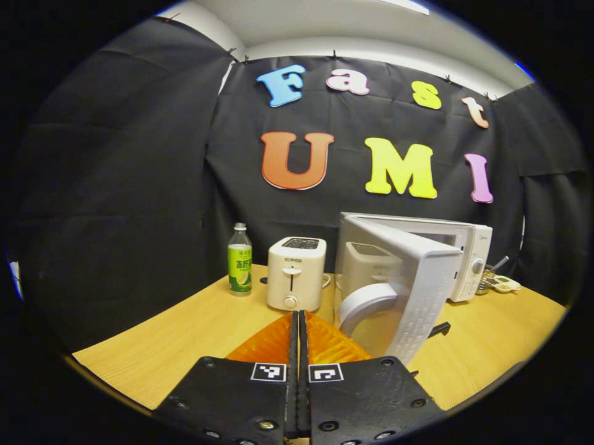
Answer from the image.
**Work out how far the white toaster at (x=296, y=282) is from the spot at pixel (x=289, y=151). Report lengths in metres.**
Somewhere around 0.638 m.

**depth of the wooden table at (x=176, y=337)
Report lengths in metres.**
Depth: 0.243 m.

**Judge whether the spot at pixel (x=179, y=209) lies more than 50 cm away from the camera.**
Yes.

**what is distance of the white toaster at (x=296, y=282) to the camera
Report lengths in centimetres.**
38.7 cm, roughly.

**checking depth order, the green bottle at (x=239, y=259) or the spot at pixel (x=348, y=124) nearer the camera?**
The green bottle at (x=239, y=259) is in front.

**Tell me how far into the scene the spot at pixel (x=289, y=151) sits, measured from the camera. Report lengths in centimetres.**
Estimated at 79.9 cm.

